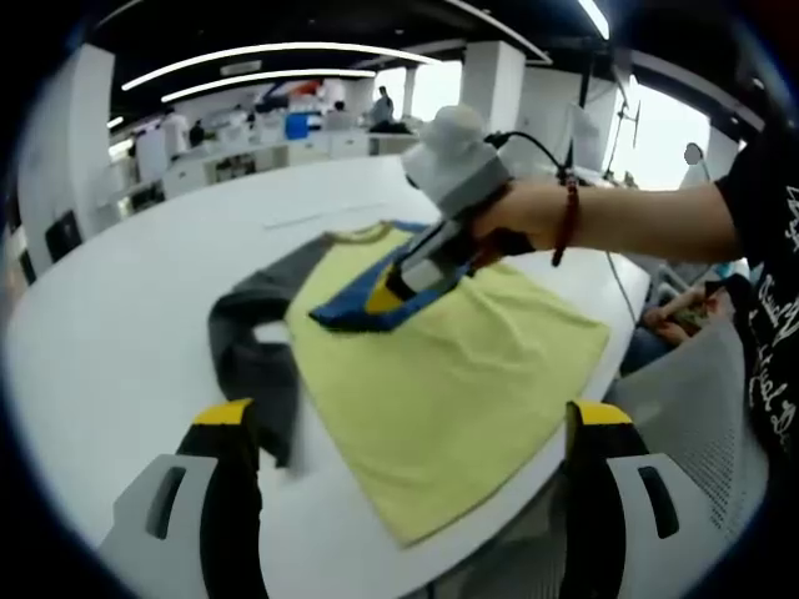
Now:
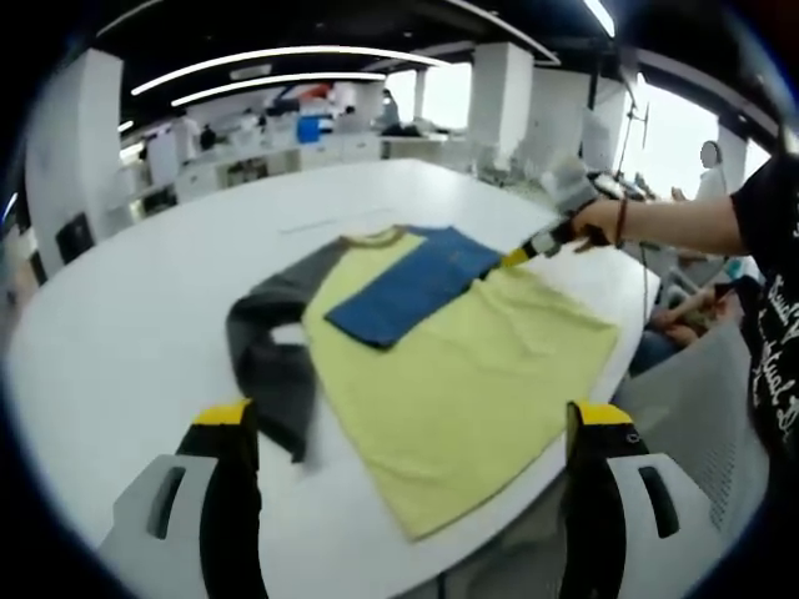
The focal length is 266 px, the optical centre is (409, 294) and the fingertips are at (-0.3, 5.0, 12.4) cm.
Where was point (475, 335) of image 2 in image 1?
[463, 333]
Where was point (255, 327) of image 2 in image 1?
[237, 325]
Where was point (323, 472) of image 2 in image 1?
[310, 476]
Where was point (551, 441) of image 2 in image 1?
[543, 442]
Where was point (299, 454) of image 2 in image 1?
[283, 458]
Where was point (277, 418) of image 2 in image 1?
[261, 420]
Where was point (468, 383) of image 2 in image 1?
[457, 383]
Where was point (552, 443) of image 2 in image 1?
[544, 445]
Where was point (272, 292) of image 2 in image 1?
[256, 289]
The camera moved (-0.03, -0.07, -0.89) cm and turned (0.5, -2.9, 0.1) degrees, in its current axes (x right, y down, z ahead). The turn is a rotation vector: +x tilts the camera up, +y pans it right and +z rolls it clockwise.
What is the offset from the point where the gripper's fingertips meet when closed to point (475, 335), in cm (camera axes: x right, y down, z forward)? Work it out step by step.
In image 1: (463, 333)
Lens distortion: small
Corrected for the turn = (463, 333) rotated by (-0.5, 2.9, -0.1) degrees = (477, 336)
Disparity in x = 477 - 475 = 2 px, too small to triangulate
Depth by eye ≈ 29.4 cm
Right of the camera ≈ 7.4 cm
Down from the camera ≈ 4.7 cm
From the fingertips = (right, down, depth) - fingertips = (7.4, 4.7, 29.4) - (-0.3, 5.0, 12.4) = (7.7, -0.3, 17.0) cm
Is that point where the fingertips would close? no
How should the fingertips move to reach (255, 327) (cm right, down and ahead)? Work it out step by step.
In image 1: (237, 325)
Lens distortion: too large to triangulate
Depth by eye ≈ 25.4 cm
Right of the camera ≈ -16.9 cm
Down from the camera ≈ 3.7 cm
From the fingertips = (right, down, depth) - fingertips = (-16.9, 3.7, 25.4) - (-0.3, 5.0, 12.4) = (-16.6, -1.3, 13.0) cm
Is that point where the fingertips would close? no
